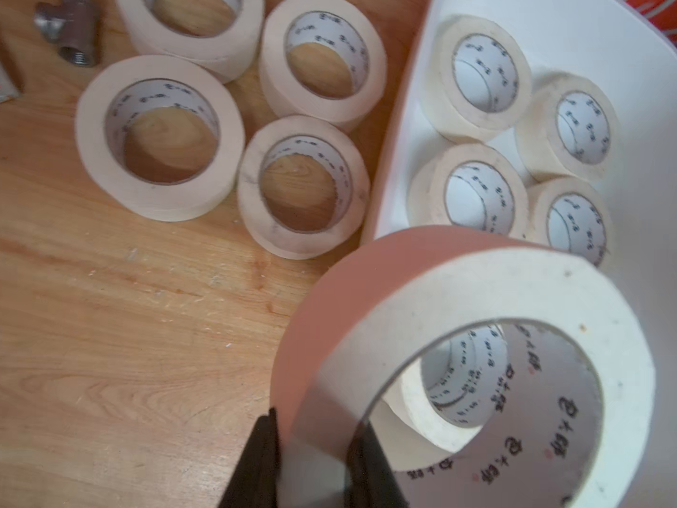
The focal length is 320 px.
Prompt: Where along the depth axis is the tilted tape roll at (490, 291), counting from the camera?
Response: Roughly 83 millimeters from the viewpoint.

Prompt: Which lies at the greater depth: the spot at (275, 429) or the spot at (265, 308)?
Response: The spot at (265, 308) is the farther one.

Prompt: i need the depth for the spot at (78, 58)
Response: It's roughly 238 millimeters from the lens.

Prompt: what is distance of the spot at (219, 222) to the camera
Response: I'd estimate 269 millimeters.

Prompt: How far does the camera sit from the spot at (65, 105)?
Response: Approximately 237 millimeters.

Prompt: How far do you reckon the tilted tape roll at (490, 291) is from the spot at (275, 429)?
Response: About 66 millimeters apart.

